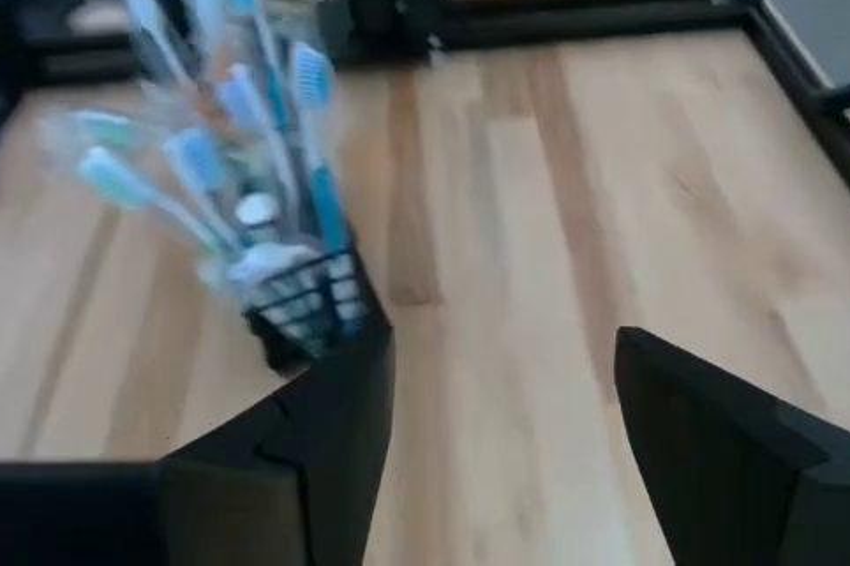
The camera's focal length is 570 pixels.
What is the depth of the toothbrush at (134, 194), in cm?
24.9
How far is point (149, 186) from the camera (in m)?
0.246
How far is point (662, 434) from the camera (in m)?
0.086
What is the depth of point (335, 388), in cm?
7.6
